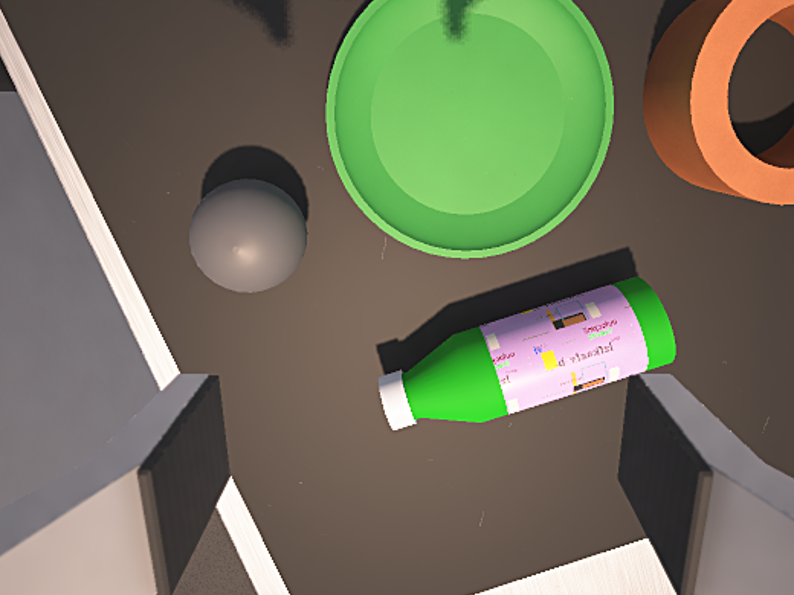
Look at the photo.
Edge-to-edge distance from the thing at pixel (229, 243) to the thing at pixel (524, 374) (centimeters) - 8 centimeters
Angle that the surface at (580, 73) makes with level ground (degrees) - 27 deg
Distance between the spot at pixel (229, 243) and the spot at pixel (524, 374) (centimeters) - 16 centimeters
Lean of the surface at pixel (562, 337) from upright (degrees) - 51 deg
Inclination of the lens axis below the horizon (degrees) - 71 deg
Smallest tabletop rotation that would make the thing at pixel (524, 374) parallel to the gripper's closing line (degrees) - 17 deg
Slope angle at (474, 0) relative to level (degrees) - 23 deg
